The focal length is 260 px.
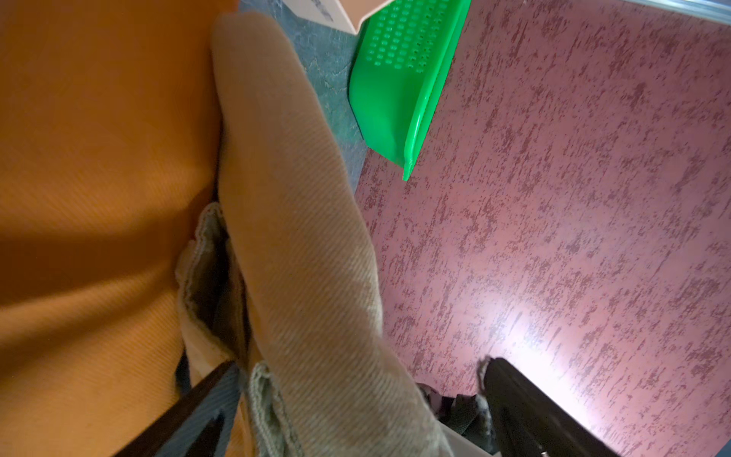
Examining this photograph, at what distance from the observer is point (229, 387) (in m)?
0.087

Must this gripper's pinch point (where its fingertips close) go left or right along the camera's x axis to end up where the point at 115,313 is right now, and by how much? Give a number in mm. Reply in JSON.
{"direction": "left", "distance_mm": 86}

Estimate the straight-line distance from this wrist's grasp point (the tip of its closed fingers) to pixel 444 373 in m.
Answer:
0.685

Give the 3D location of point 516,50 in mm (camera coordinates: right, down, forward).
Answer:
(298, -321, 497)

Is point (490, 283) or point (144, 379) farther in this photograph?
point (490, 283)

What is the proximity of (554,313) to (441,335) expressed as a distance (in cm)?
25.5

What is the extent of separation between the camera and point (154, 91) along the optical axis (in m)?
0.078

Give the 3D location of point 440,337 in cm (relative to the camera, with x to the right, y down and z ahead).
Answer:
(19.7, 26.4, 65.0)

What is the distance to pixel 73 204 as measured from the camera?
0.070 m

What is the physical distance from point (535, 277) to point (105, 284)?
2.238 feet

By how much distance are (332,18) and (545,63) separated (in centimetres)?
53.3

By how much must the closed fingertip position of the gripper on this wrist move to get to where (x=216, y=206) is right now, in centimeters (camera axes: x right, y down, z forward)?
(-6.2, -5.8, 1.4)

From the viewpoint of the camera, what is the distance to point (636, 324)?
542 millimetres

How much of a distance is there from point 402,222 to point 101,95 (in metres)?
0.569

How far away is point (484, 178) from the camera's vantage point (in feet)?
1.814

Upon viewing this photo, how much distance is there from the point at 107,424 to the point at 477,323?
0.659 metres

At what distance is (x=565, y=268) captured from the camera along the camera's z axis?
554 millimetres

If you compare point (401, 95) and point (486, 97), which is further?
point (486, 97)

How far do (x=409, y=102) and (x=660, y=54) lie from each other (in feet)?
1.767

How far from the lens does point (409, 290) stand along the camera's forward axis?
643 millimetres

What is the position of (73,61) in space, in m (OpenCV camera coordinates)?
(-0.069, -0.036, 0.060)

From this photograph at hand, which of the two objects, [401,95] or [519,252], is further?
[519,252]

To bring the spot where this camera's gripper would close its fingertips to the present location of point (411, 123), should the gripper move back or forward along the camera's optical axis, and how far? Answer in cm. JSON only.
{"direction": "forward", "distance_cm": 17.4}

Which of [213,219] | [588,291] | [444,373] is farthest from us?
[444,373]

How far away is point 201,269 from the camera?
0.105 metres

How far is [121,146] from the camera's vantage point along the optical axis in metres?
0.075

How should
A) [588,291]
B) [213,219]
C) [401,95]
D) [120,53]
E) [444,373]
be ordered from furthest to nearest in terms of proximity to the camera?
1. [444,373]
2. [588,291]
3. [401,95]
4. [213,219]
5. [120,53]
